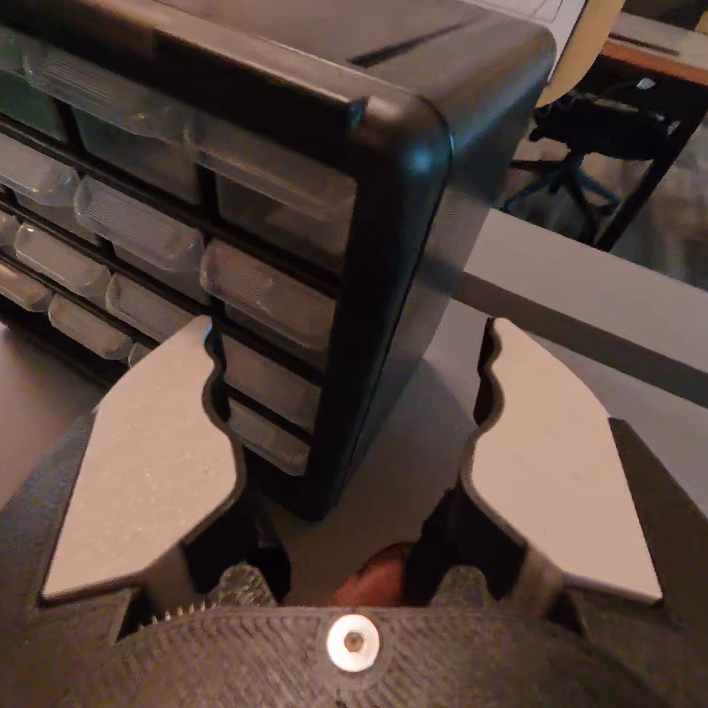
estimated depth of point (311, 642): 5 centimeters
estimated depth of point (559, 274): 45 centimeters
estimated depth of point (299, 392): 17 centimeters
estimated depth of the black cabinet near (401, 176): 9 centimeters
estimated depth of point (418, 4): 16 centimeters
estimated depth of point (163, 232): 15 centimeters
